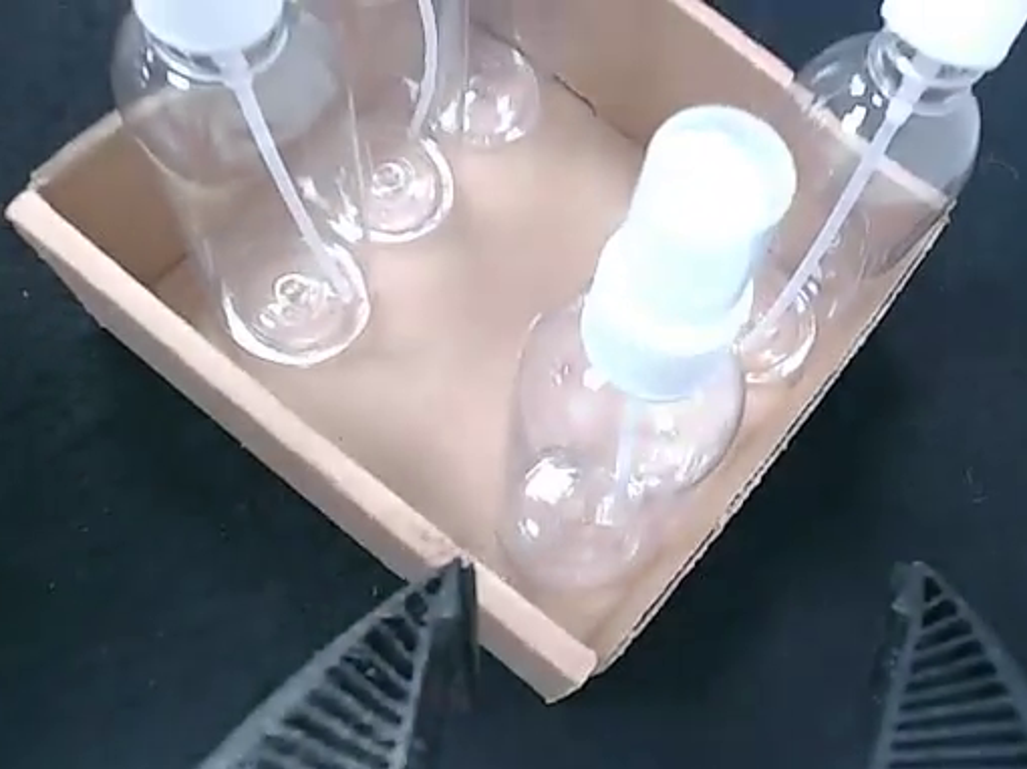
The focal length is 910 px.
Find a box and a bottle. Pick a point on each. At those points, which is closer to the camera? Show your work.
Box: at (389, 433), depth ≈ 23.3 cm
Bottle: at (232, 99), depth ≈ 15.7 cm
Compare the depths: 15.7 < 23.3
Answer: bottle
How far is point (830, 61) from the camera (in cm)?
18.2
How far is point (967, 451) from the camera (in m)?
0.25
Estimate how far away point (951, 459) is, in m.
0.25
